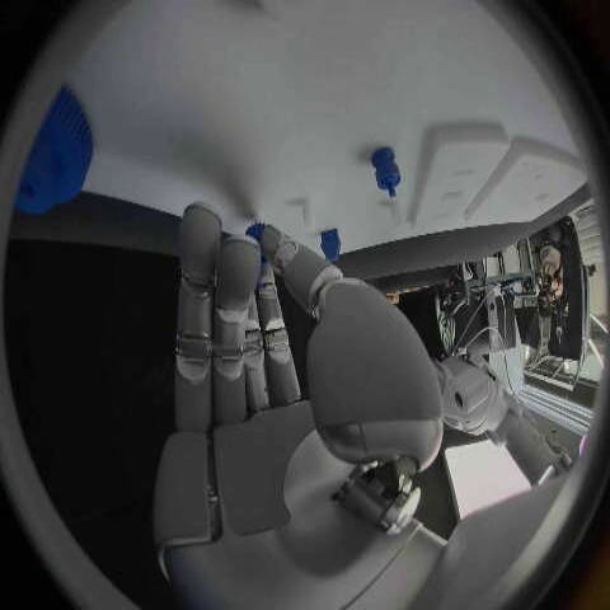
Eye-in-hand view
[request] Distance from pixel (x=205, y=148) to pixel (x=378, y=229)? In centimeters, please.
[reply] About 17.3 centimetres
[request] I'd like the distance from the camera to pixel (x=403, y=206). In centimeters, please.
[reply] About 12.5 centimetres
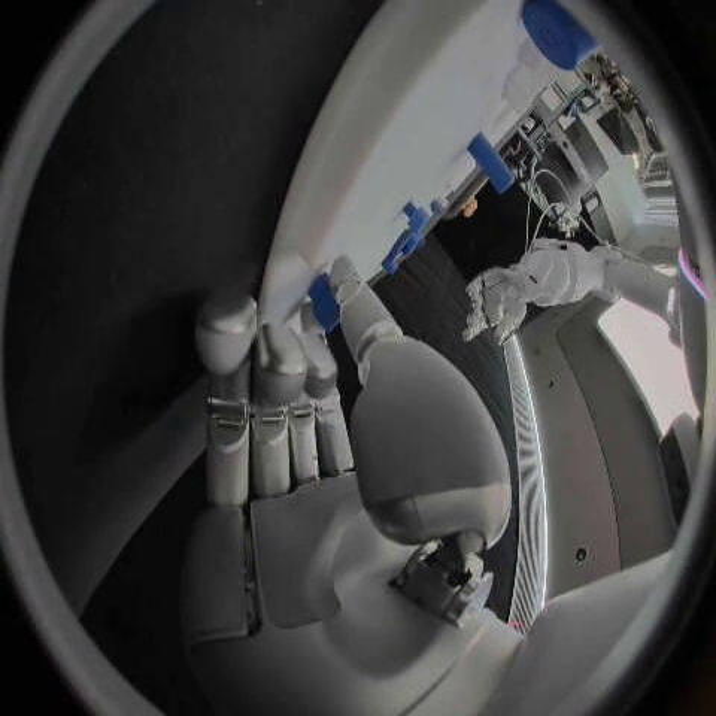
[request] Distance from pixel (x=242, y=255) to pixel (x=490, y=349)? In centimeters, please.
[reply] About 246.4 centimetres
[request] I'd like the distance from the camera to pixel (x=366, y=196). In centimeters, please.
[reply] About 6.0 centimetres
